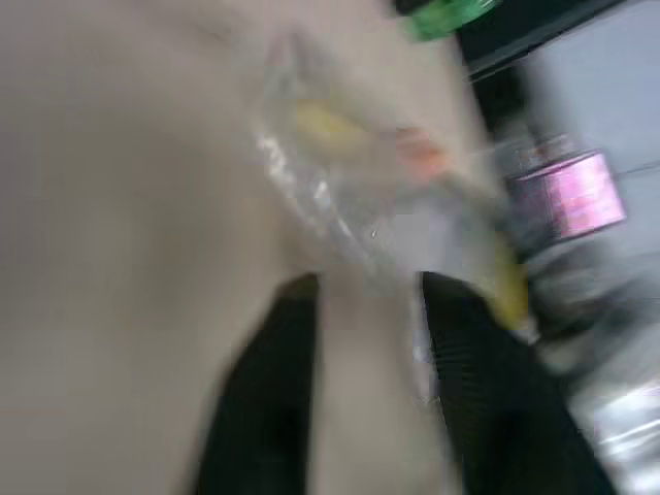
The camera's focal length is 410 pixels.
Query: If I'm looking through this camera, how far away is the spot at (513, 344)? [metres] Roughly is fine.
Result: 0.07 metres or so.
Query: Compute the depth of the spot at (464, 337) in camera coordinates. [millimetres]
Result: Roughly 72 millimetres from the viewpoint.
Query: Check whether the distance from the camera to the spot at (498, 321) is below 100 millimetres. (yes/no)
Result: yes
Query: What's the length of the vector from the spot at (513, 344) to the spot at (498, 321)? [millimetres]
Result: It's about 7 millimetres.
